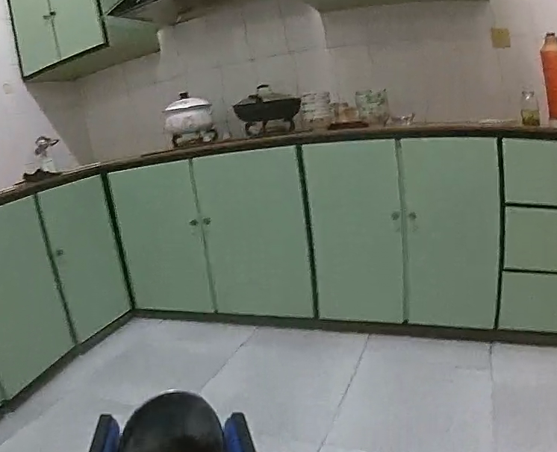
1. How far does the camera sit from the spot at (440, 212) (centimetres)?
It's roughly 156.3 cm from the lens.
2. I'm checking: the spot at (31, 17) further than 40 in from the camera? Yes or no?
Yes
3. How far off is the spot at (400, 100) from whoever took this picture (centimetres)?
It's roughly 201.4 cm from the lens.
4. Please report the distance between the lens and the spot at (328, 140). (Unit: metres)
Roughly 1.646 m.
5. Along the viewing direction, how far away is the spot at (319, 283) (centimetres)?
The depth is 180.6 cm.
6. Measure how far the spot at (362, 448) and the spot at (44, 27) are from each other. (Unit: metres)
Around 2.386 m.
